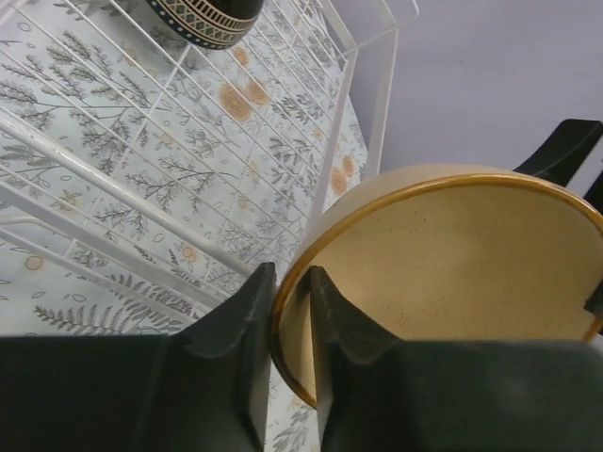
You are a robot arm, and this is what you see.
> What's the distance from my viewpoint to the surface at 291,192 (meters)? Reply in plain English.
The surface at 291,192 appears at a camera distance of 0.410 m.
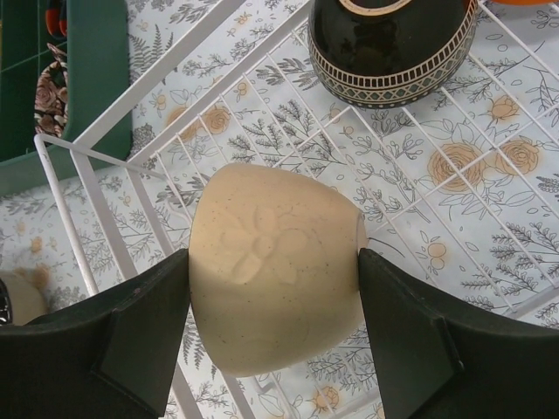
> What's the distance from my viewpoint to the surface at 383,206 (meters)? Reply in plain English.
The surface at 383,206 appears at a camera distance of 0.276 m.
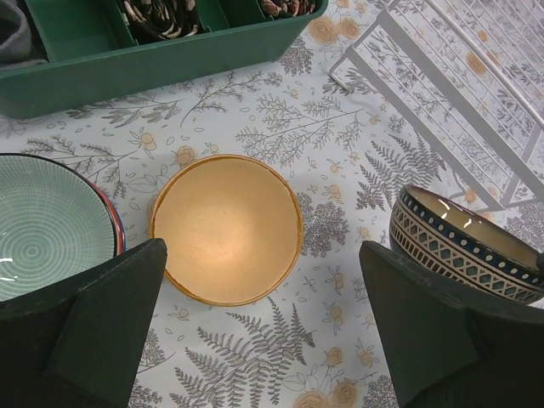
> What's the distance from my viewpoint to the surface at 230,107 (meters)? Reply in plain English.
The surface at 230,107 appears at a camera distance of 0.345 m.
